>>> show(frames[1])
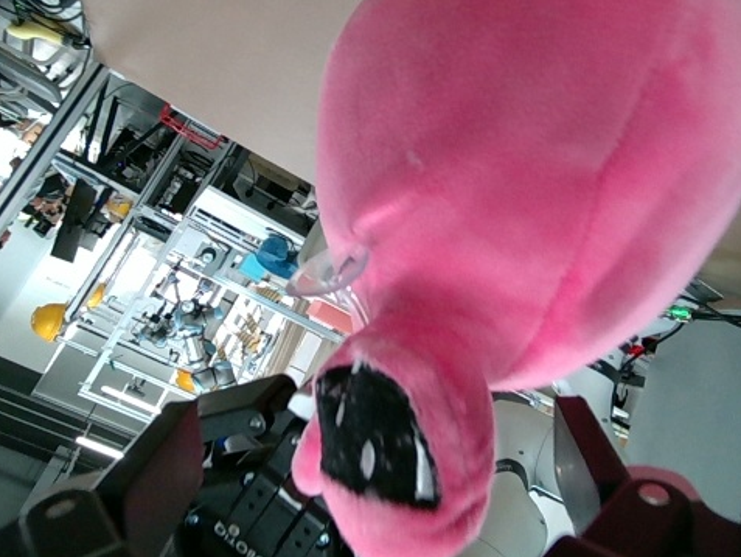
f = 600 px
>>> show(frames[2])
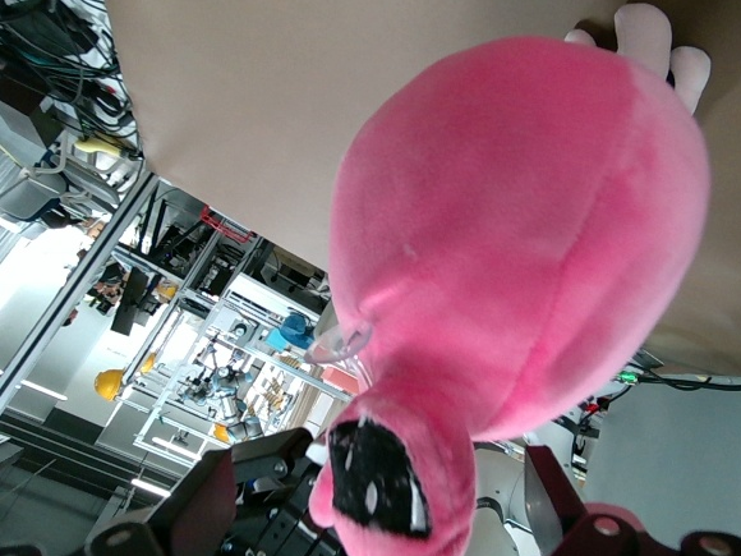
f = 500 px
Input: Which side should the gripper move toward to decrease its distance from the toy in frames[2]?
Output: right
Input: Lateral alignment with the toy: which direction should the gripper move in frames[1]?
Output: right
